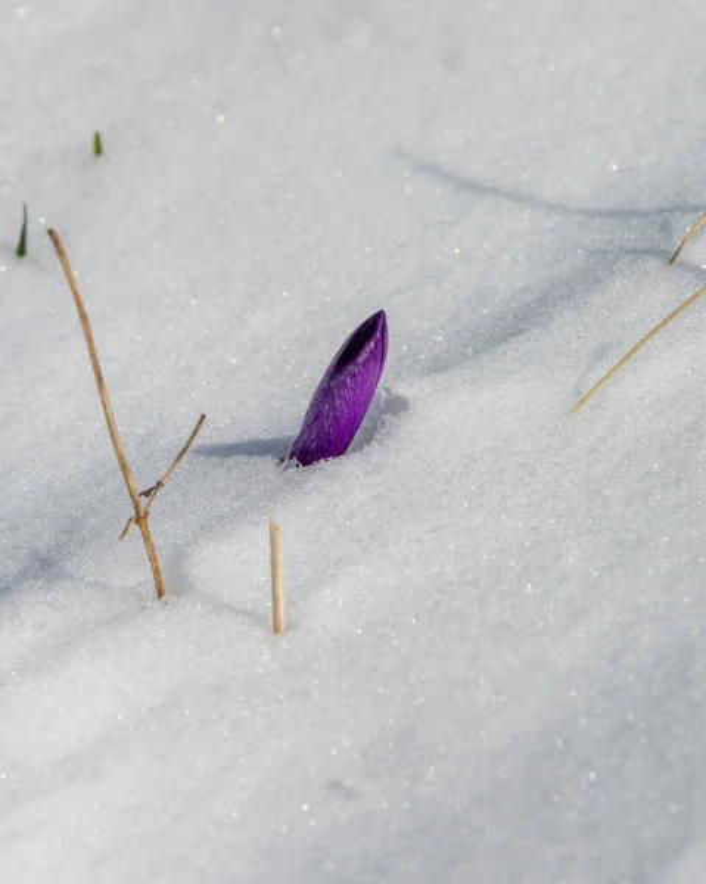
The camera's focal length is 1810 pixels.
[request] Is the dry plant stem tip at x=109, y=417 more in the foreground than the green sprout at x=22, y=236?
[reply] Yep.
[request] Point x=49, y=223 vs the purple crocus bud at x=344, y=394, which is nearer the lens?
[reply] Should be the purple crocus bud at x=344, y=394.
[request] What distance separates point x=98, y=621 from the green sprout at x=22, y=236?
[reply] 14.1 centimetres or so.
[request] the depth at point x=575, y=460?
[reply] 38.2 centimetres.
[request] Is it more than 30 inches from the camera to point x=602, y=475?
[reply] Nope.
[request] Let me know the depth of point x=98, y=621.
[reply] 35.9 centimetres.
